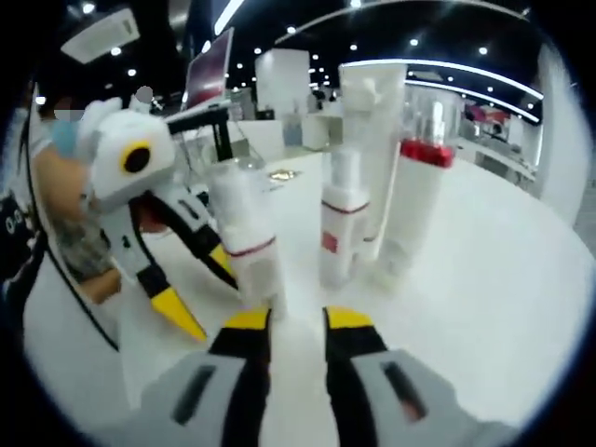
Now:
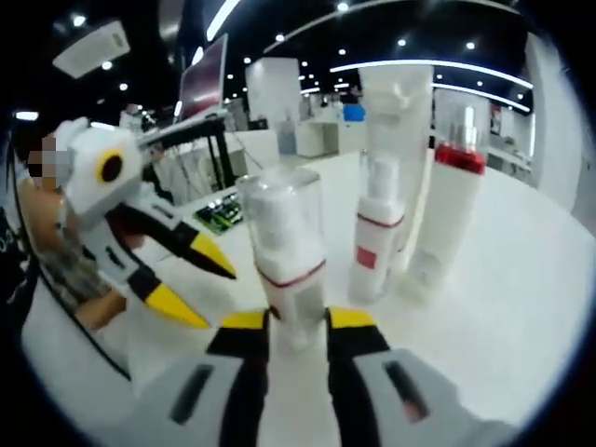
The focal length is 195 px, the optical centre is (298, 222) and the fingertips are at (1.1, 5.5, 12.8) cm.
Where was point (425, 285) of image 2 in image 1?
[392, 274]
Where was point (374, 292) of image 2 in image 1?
[341, 277]
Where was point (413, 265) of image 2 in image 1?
[381, 255]
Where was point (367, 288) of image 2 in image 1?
[334, 272]
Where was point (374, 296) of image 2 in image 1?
[341, 281]
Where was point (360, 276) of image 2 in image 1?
[328, 261]
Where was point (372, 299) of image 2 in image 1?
[340, 283]
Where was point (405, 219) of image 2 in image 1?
[370, 208]
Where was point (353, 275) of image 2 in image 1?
[322, 260]
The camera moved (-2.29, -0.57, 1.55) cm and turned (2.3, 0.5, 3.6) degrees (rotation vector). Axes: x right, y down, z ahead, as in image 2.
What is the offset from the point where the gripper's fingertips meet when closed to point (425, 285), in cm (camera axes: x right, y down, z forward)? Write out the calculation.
In image 1: (392, 274)
Lens distortion: too large to triangulate
Estimated depth ≈ 12.9 cm
Right of the camera ≈ 10.5 cm
Down from the camera ≈ 5.2 cm
From the fingertips = (right, down, depth) − fingertips = (10.5, 5.2, 12.9) − (1.1, 5.5, 12.8) = (9.4, -0.3, 0.1) cm
Between the fingers? no
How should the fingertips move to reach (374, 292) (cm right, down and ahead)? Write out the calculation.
In image 1: (341, 277)
Lens distortion: too large to triangulate
Estimated depth ≈ 13.5 cm
Right of the camera ≈ 5.9 cm
Down from the camera ≈ 5.4 cm
From the fingertips = (right, down, depth) − fingertips = (5.9, 5.4, 13.5) − (1.1, 5.5, 12.8) = (4.8, -0.1, 0.7) cm
Between the fingers? maybe
